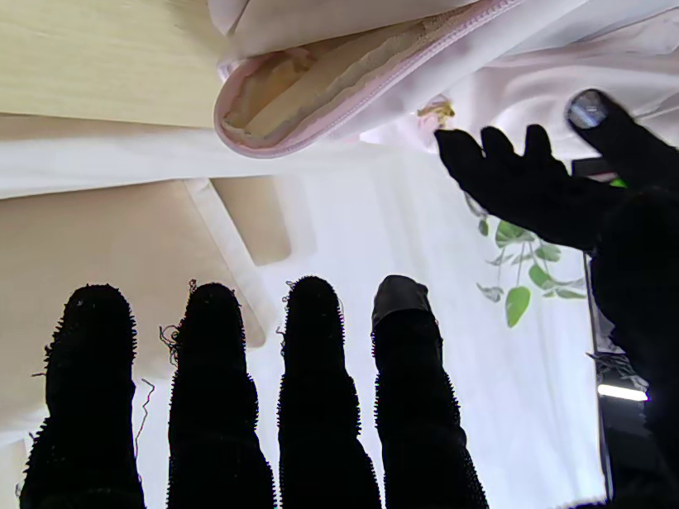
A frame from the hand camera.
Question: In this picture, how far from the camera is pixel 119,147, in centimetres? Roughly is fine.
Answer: 47 cm

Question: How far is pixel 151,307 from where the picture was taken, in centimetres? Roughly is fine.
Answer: 47 cm

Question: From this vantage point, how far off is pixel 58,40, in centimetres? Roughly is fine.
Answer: 29 cm

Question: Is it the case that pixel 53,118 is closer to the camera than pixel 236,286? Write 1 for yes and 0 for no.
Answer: 1

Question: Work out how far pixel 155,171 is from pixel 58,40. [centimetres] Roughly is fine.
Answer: 22 cm

